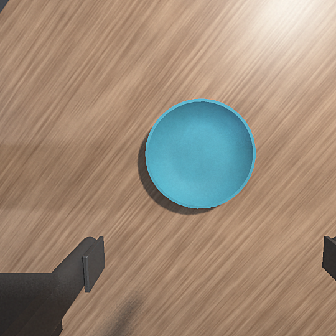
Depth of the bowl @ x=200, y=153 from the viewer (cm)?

The bowl @ x=200, y=153 sits about 31.2 centimeters away.

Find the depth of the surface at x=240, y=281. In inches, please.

About 13.4 inches from the camera.

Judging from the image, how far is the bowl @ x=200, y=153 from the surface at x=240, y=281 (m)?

Just about 0.172 meters.

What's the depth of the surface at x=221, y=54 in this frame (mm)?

It's roughly 298 millimeters from the lens.

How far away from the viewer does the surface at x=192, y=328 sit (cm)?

About 35.3 centimeters from the camera.

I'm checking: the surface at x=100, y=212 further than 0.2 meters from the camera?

yes

